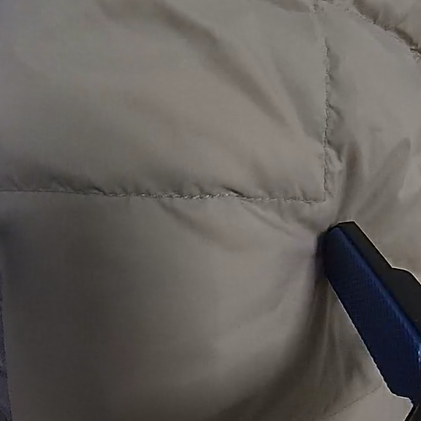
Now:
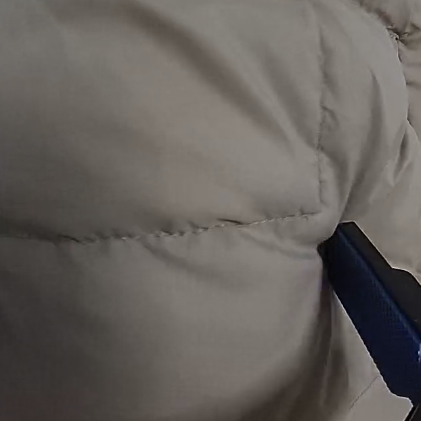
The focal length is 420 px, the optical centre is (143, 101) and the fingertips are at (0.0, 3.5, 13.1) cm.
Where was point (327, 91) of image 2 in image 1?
[332, 91]
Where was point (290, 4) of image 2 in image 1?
[298, 15]
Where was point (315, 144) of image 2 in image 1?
[322, 138]
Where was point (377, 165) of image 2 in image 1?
[392, 170]
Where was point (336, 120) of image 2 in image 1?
[341, 118]
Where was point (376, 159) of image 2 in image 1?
[391, 164]
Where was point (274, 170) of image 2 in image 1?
[278, 152]
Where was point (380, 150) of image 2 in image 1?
[395, 157]
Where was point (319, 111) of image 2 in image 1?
[325, 108]
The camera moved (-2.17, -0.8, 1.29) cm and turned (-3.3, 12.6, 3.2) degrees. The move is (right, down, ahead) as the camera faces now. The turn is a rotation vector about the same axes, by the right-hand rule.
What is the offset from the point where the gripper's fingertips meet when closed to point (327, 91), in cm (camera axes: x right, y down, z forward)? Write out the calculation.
Same point in image 1: (332, 91)
Lens distortion: noticeable, but triangulation still works here
With the camera's turn undone = (332, 91) rotated by (3.3, -12.6, -3.2) degrees = (228, 61)
Disparity in x = 228 - 327 = -99 px
Pixels from centre = 228 - 143 = 85 px
Depth = (focal length × move right - pixels from centre × move ahead) / disparity = (420 × (-2.17) - 85 × 1.29) / (-99) = (-911.4 - 109.65) / (-99) = -1021.05 / (-99) = 10.3 cm
Right of the camera ≈ 4.8 cm
Down from the camera ≈ -0.3 cm
Offset = (right, down, depth) - fingertips = (4.8, -0.3, 10.3) - (0.0, 3.5, 13.1) = (4.8, -3.8, -2.8) cm
Would closing now pinch that exact spot? no
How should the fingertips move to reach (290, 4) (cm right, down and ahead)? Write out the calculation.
Same point in image 1: (298, 15)
Lens distortion: noticeable, but triangulation still works here
With the camera's turn undone = (298, 15) rotated by (3.3, -12.6, -3.2) degrees = (195, -11)
Disparity in x = 195 - 290 = -95 px
Pixels from centre = 195 - 143 = 52 px
Depth = (focal length × move right - pixels from centre × move ahead) / disparity = (420 × (-2.17) - 52 × 1.29) / (-95) = (-911.4 - 67.08) / (-95) = -978.48 / (-95) = 10.3 cm
Right of the camera ≈ 3.9 cm
Down from the camera ≈ -2.5 cm
Offset = (right, down, depth) - fingertips = (3.9, -2.5, 10.3) - (0.0, 3.5, 13.1) = (3.9, -6.0, -2.8) cm
Would closing now pinch that exact spot? no
